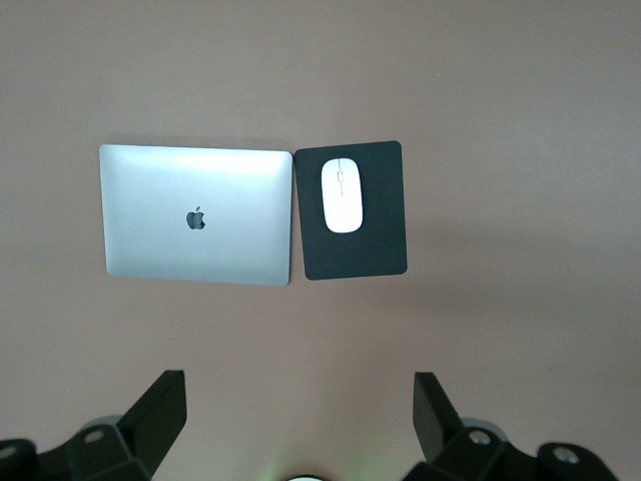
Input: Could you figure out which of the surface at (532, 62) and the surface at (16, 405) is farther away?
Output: the surface at (16, 405)
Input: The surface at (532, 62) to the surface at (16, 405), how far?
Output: about 103.1 centimetres
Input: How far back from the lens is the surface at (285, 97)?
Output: about 58.4 centimetres
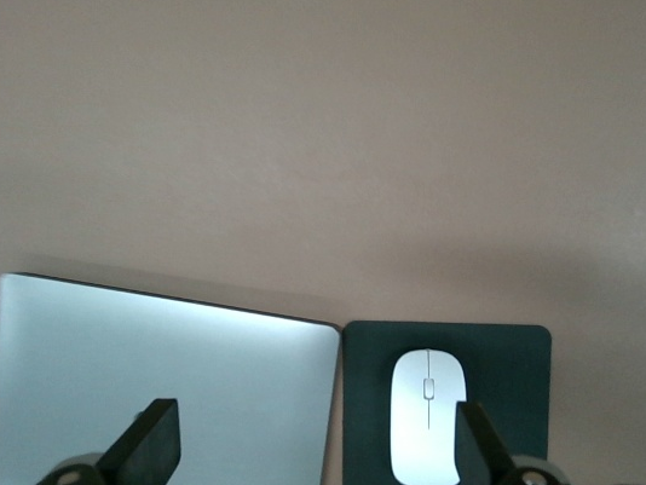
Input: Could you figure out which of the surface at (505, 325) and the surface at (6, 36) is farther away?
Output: the surface at (6, 36)
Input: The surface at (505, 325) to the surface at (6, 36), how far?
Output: about 48.8 centimetres
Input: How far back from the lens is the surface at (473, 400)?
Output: about 36.8 centimetres
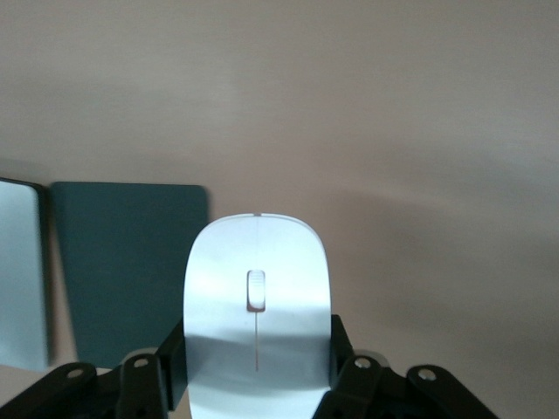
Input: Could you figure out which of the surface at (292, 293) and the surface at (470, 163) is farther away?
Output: the surface at (470, 163)
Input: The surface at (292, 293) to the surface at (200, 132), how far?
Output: about 20.7 centimetres
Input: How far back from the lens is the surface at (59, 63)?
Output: about 29.3 centimetres
